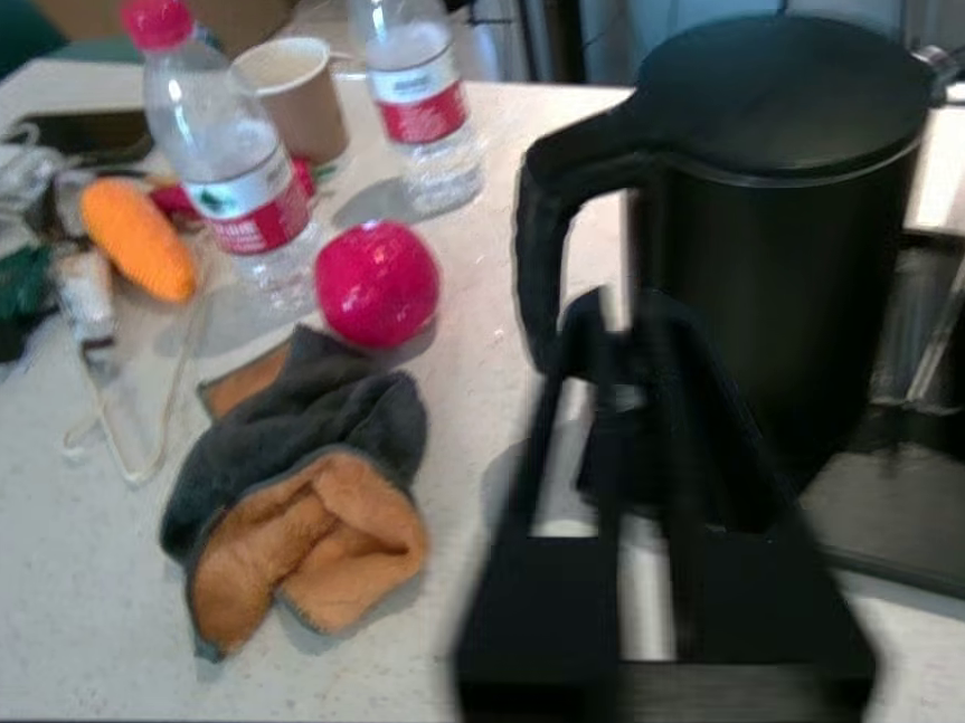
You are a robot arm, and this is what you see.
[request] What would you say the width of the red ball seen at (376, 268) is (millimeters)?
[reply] 74 mm
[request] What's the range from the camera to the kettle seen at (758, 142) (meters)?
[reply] 0.269 m
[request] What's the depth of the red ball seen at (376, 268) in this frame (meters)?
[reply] 0.432 m
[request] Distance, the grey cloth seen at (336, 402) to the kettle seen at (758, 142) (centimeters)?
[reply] 27.6 cm
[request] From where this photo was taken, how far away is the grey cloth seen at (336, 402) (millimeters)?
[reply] 420 mm
